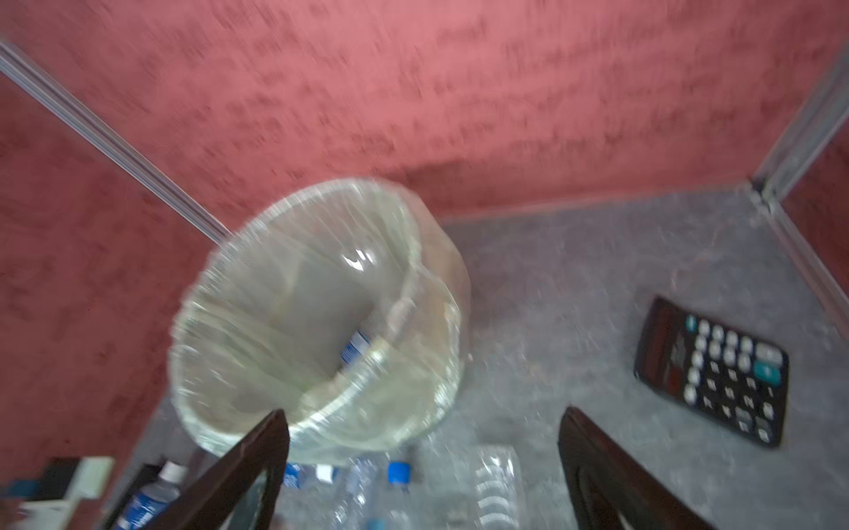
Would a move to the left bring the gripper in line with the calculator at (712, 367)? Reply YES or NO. NO.
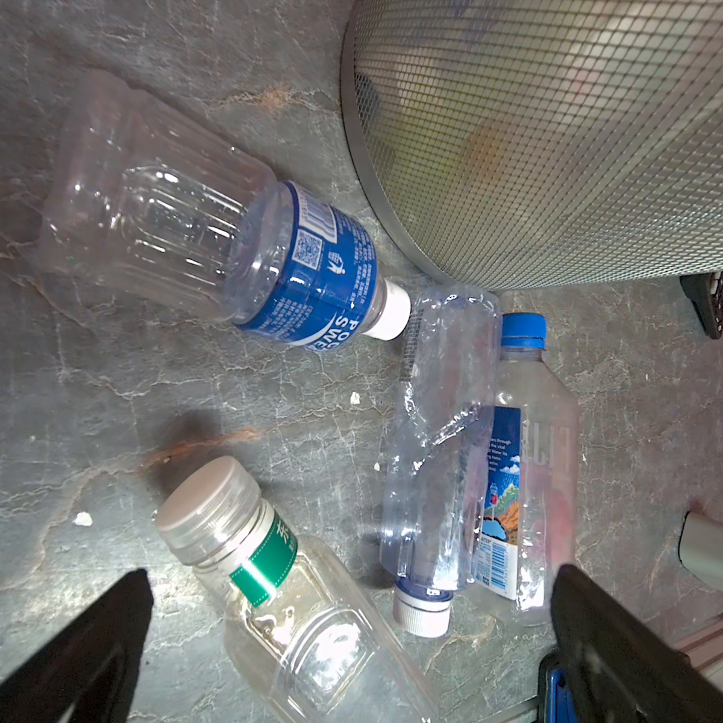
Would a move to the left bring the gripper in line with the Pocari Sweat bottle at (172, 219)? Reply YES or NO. YES.
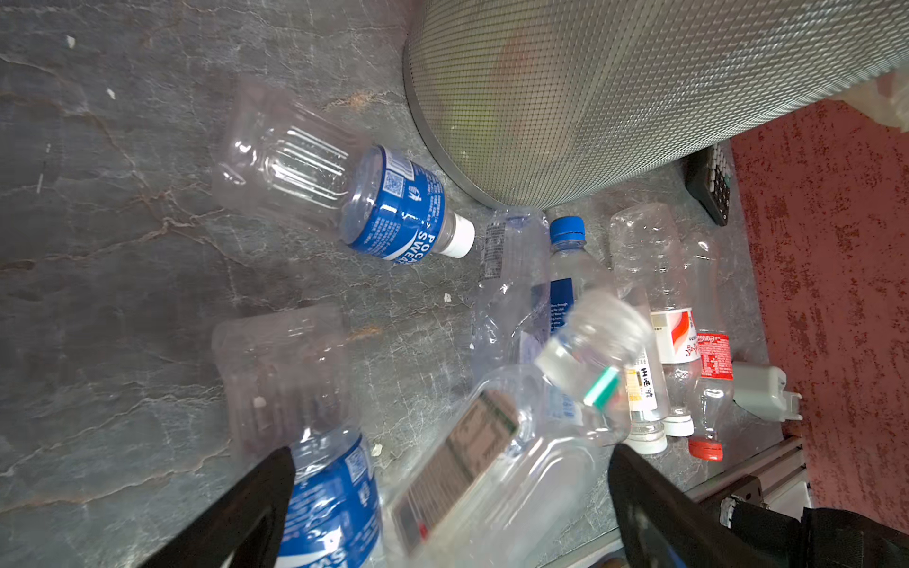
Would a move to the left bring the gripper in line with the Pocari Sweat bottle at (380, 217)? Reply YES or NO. YES.
